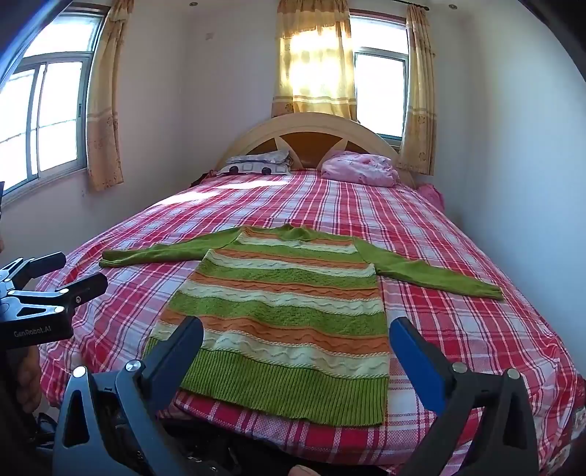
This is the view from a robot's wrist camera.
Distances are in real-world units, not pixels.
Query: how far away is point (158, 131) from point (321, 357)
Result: 234 centimeters
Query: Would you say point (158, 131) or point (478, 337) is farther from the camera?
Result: point (158, 131)
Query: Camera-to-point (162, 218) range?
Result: 82 centimeters
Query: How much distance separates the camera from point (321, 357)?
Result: 29 centimeters
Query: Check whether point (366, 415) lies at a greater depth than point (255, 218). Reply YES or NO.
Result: NO
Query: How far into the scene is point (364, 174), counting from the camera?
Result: 148 centimeters
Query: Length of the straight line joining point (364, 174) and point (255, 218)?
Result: 102 centimeters
